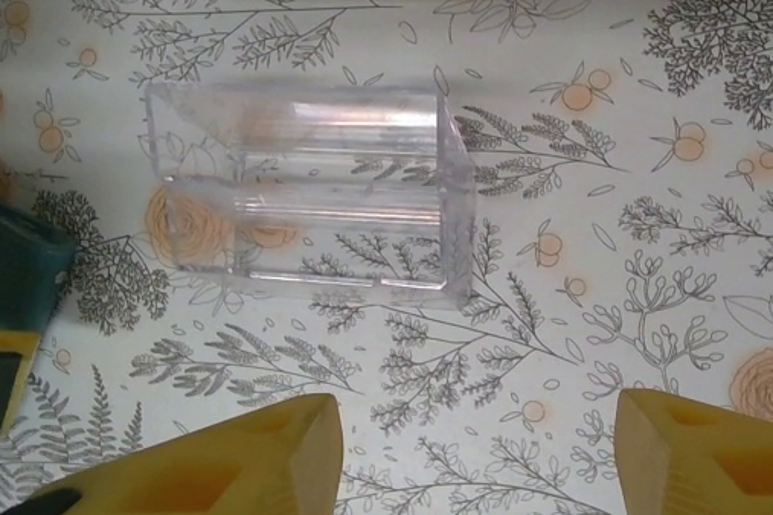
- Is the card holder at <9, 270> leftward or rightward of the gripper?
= left
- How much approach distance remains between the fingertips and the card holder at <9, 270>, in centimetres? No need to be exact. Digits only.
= 15
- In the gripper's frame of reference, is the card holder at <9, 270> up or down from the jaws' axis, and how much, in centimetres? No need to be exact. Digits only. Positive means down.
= 7
